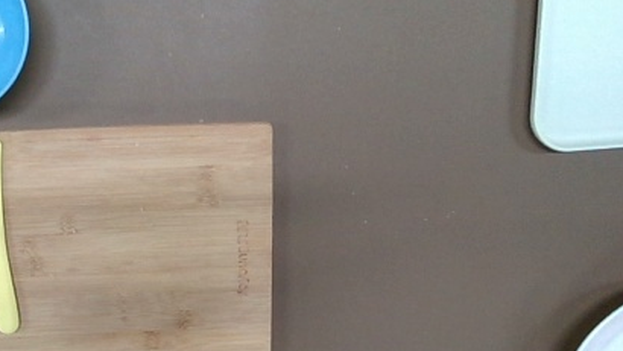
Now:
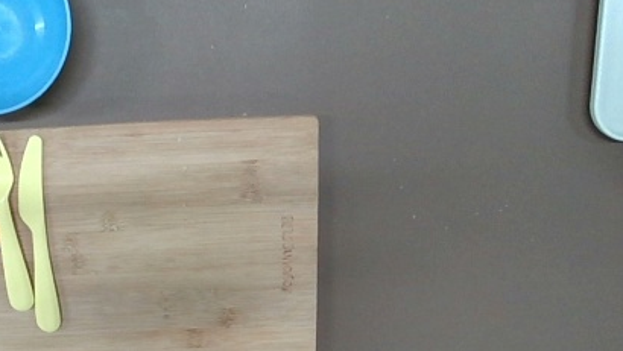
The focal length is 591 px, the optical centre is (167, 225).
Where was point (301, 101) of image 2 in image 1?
[256, 108]
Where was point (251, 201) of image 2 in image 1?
[207, 205]
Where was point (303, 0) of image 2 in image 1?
[257, 11]
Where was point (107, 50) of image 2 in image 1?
[66, 56]
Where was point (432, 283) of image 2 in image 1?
[383, 286]
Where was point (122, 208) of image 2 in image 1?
[80, 212]
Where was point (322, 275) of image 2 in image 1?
[277, 279]
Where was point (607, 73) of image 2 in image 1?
[545, 86]
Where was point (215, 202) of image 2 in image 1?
[171, 206]
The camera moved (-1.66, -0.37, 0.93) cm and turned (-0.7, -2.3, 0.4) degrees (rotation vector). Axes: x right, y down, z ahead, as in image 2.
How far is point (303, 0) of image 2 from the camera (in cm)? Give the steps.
Same point in image 1: (257, 11)
Lens distortion: small
With the camera's turn undone = (257, 11) rotated by (0.7, 2.3, -0.4) degrees = (280, 1)
Shift in x = 280 - 303 = -23 px
Pixels from centre = 280 - 167 = 113 px
Depth = (focal length × move right - pixels from centre × move ahead) / shift = (591 × (-1.66) - 113 × 0.93) / (-23) = (-981.06 - 105.09) / (-23) = -1086.15 / (-23) = 47.2 cm
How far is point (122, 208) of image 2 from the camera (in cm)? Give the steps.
Same point in image 1: (80, 212)
Lens distortion: small
With the camera's turn undone = (80, 212) rotated by (0.7, 2.3, -0.4) degrees = (104, 205)
Shift in x = 104 - 122 = -18 px
Pixels from centre = 104 - 167 = -63 px
Depth = (focal length × move right - pixels from centre × move ahead) / shift = (591 × (-1.66) - (-63) × 0.93) / (-18) = (-981.06 - (-58.59)) / (-18) = -922.47 / (-18) = 51.2 cm
